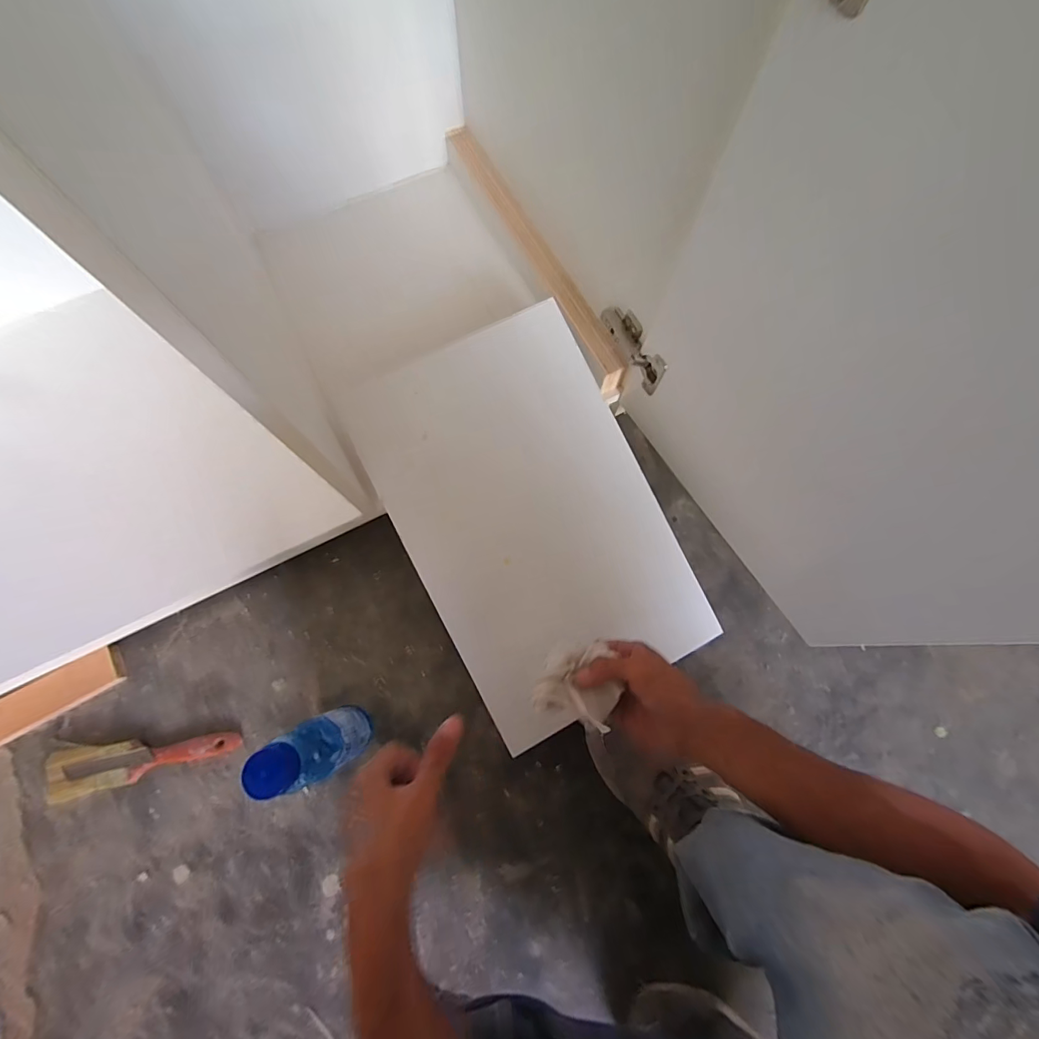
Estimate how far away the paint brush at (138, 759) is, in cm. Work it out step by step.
Edge pixels: (45, 794), (242, 737)
True size parallel to the image plane ≈ 25.2 cm
Size in the image = √((242 - 45)² + (794 - 737)²) = 205 px
Focal length ≈ 440 px
Distance = focal length · true size / size in the image = 440 · 25.2 / 205 = 54.1 cm
